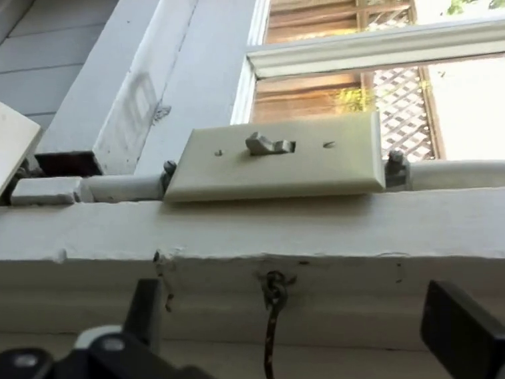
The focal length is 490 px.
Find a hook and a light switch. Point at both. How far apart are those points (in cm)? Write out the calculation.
Hook: at (269, 340), depth ≈ 23.6 cm
Light switch: at (275, 156), depth ≈ 26.1 cm
Gap in the image plane ≈ 9.3 cm
Depth gap = 26.1 - 23.6 = 2.5 cm
Distance = √(gap in the image plane² + depth gap²) = √(9.3² + 2.5²) = 9.6 cm
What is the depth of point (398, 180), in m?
0.254
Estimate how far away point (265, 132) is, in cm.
27.8
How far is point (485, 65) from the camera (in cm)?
39.6
